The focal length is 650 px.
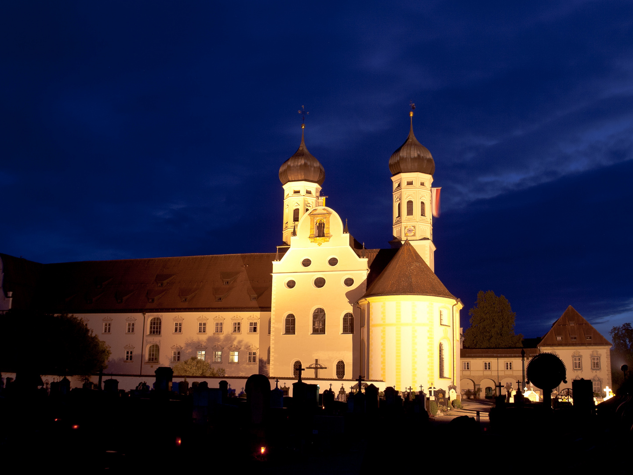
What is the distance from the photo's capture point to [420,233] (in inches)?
2251

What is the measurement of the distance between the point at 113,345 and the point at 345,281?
2176 cm

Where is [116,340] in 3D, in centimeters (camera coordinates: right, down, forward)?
(-1716, 882, 5595)

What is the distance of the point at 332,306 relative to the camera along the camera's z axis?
160 ft

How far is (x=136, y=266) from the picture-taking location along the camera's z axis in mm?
61571

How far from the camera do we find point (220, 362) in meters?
53.0

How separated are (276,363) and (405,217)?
18164mm

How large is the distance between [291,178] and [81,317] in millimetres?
23130

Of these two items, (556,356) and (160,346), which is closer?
(556,356)

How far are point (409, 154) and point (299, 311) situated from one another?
63.2ft

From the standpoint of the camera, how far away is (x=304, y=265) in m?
50.0

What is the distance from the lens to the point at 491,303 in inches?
2986

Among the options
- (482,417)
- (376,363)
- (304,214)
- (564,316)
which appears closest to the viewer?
(482,417)

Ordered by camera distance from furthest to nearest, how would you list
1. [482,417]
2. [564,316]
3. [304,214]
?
[564,316] → [304,214] → [482,417]

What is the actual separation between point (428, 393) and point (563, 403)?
10874mm

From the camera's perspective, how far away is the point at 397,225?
58.6 m

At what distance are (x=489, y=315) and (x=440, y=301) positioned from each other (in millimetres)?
33076

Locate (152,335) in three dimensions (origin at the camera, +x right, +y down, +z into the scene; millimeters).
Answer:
(-13931, 8327, 55330)

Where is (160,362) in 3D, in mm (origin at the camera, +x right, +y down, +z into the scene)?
(-13068, 10467, 54369)

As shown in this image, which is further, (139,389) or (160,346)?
(160,346)

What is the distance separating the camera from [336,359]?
1883 inches

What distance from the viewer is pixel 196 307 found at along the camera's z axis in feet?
181

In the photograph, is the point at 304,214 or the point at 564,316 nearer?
the point at 304,214
